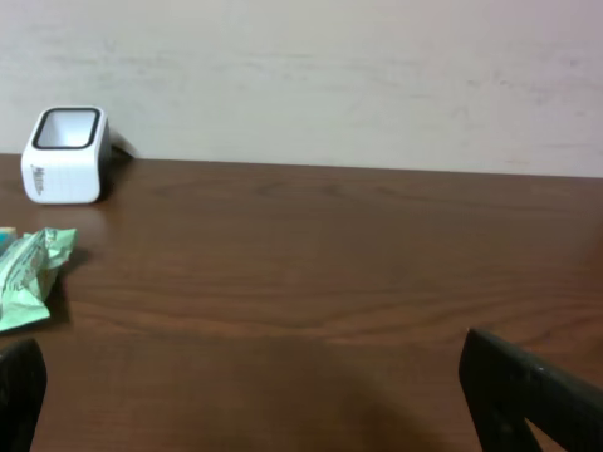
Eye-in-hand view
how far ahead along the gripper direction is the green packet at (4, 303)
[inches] 7 inches
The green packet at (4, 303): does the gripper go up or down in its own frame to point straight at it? down
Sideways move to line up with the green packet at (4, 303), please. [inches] left 7 inches
